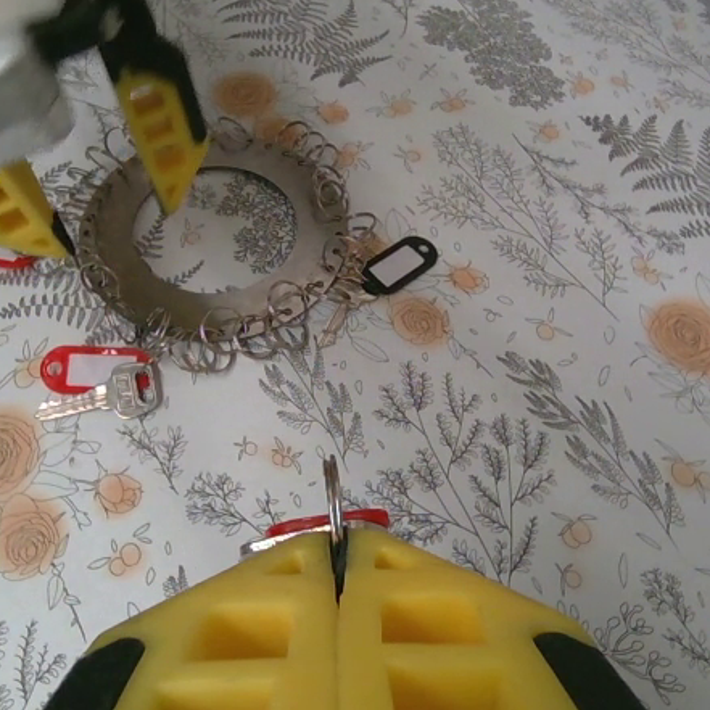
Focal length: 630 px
Q: After rotating this photo by 360 degrees, is the small black tag at [411, 256] to the right or left of the red tag at [71, 369]?
[A] left
[B] right
A: [B] right
Q: Sliding the red tag at [71, 369] straight sideways out of the frame, which way is the longer trip, right or left?
[A] right
[B] left
A: [A] right
